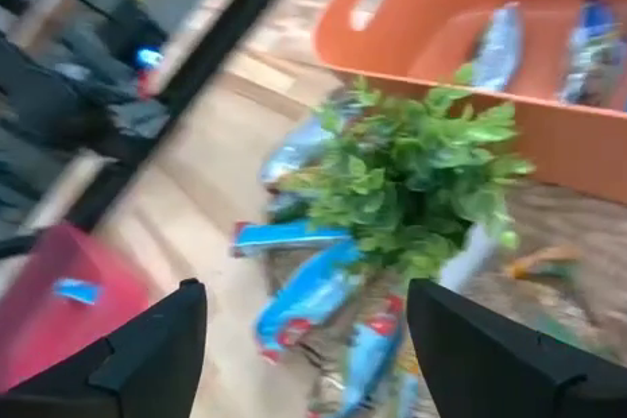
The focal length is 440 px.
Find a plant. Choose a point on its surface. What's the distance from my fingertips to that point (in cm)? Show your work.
Where the fingertips would meet: pixel (318, 302), depth: about 10.9 cm
Plant: pixel (417, 169), depth: about 20.5 cm
Ahead = object depth - fingertip depth = 20.5 - 10.9 = 9.6 cm
Right of the fingertips: about 5.6 cm
Down from the fingertips: about -4.6 cm
Total distance = sqrt(ahead^2 + right^2 + down^2) = sqrt(9.6^2 + 5.6^2 + (-4.6)^2) = 12.0 cm
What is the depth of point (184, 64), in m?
0.654
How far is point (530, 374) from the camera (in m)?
0.064
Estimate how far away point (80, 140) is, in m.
0.572
